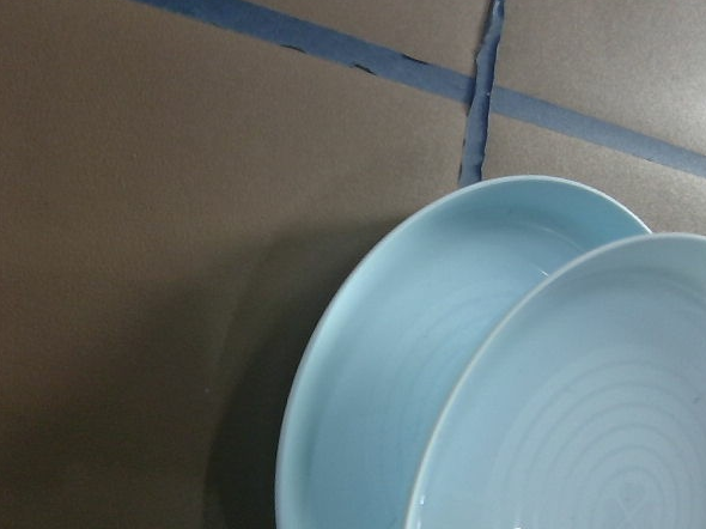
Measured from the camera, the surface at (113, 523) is 15.0 cm away.
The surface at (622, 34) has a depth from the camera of 22.5 cm.
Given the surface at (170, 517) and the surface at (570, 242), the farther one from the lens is the surface at (570, 242).
